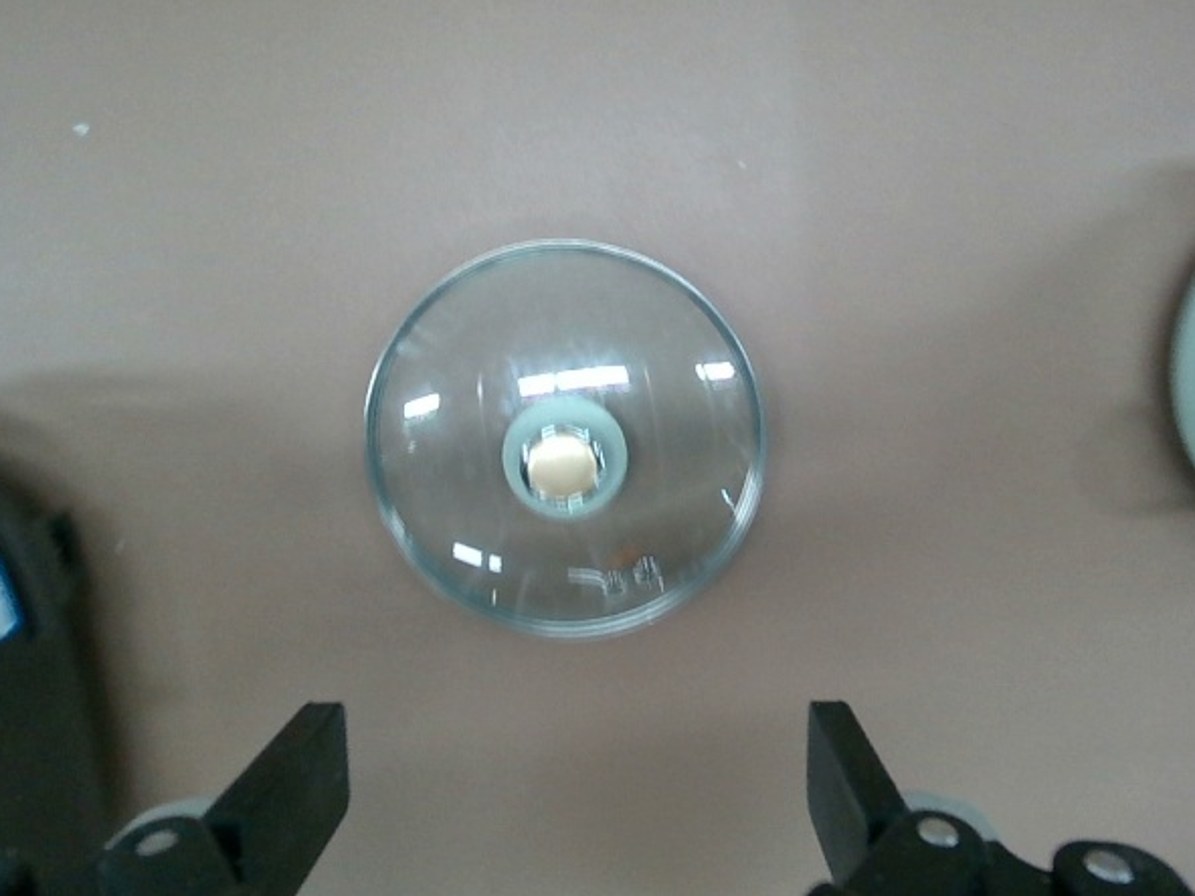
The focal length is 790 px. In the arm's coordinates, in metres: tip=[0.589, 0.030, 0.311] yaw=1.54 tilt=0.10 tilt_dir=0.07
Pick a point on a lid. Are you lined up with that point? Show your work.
Lid: at (567, 450)
Where the gripper would land: (605, 442)
Error right in the image ≈ -0.020 m
Error up in the image ≈ 0.000 m
Image right, in the arm's axes = (cos(yaw), sin(yaw)) = (cos(1.54), sin(1.54)) = (0.031, 1.000)
Image up, in the arm's axes = (-sin(yaw), cos(yaw)) = (-1.000, 0.031)
Move = error right × image right + error up × image up = -0.020 × (0.031, 1.000) + 0.000 × (-1.000, 0.031) = (-0.001, -0.020) m
Target = tip + move = (0.589, 0.030) + (-0.001, -0.020) = (0.588, 0.010) m
Length of the move = √((-0.001)² + (-0.020)²) = 0.02002 m
Lined up (within 0.02 m)? 0.02002 ≥ 0.02, so no
